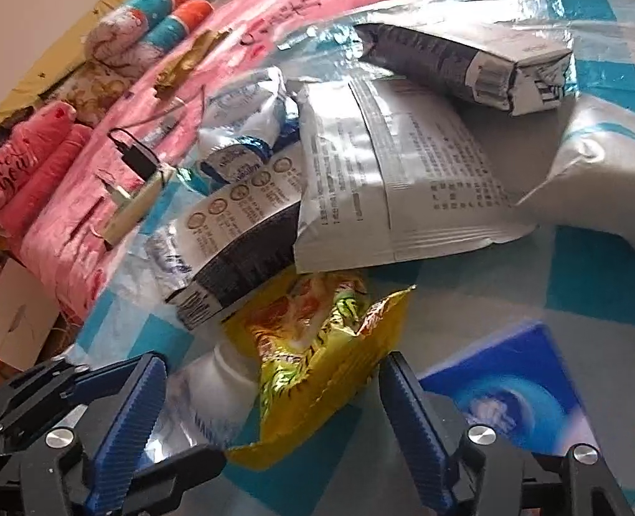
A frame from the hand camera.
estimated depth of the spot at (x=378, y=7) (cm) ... 34
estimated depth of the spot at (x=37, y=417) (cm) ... 14
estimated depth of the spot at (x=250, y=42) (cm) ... 87
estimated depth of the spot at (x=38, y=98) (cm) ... 164
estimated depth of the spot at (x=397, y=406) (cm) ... 10
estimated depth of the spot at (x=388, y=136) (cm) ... 17
